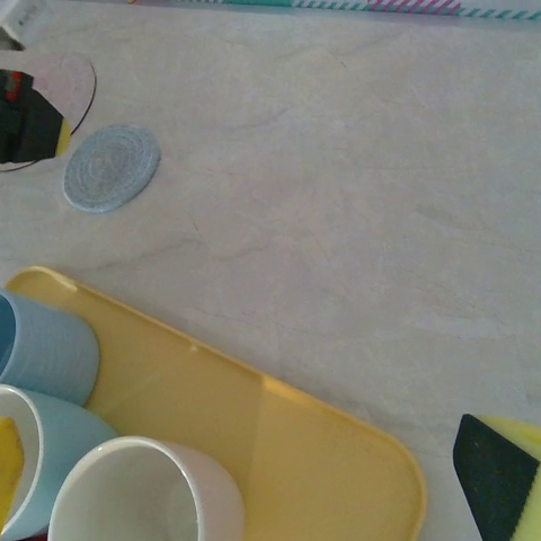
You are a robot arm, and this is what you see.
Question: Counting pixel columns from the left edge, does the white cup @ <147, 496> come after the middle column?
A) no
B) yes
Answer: A

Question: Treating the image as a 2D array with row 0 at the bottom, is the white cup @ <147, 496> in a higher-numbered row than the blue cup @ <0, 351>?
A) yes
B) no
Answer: B

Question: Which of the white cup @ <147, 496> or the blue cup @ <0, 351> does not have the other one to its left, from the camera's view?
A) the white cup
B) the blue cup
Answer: B

